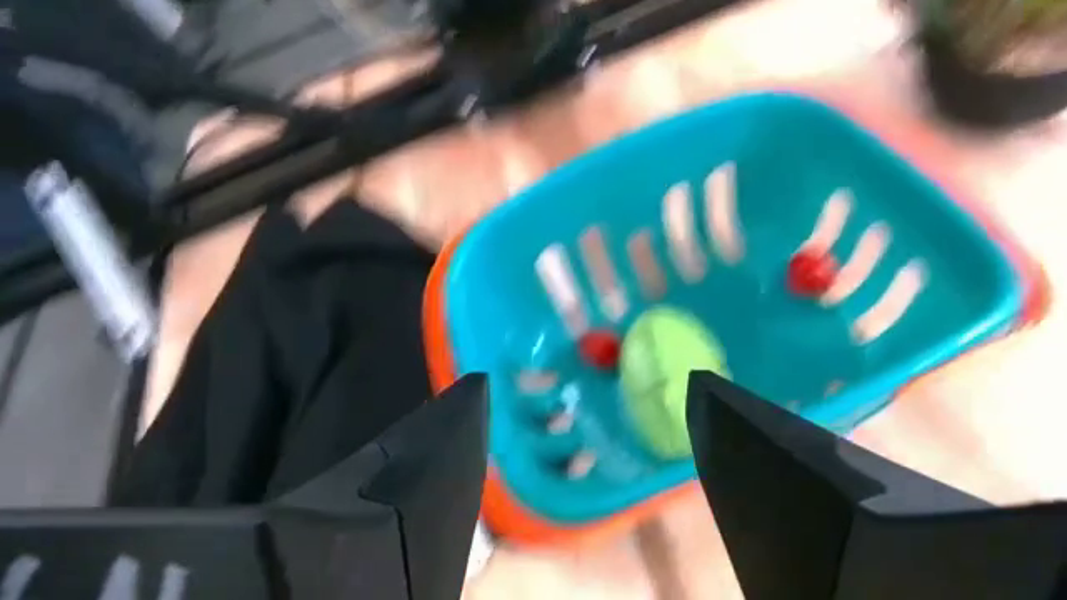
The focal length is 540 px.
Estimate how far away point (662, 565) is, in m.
0.259
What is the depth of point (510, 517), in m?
0.206
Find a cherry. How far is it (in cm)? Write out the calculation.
Pixel: (812, 265)
Edge pixels: (812, 250), (812, 295)
Span in the image = 295 - 250 = 45 px
Actual span ≈ 2.5 cm
Distance = focal length * actual span / span in the image = 540 * 2.5 / 45 = 30.0 cm
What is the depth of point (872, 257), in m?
0.282
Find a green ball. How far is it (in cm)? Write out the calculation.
Pixel: (672, 347)
Edge pixels: (639, 433), (695, 318)
Span in the image = sqrt((695 - 639)^2 + (433 - 318)^2) = 128 px
Actual span ≈ 6.7 cm
Distance = focal length * actual span / span in the image = 540 * 6.7 / 128 = 28.3 cm
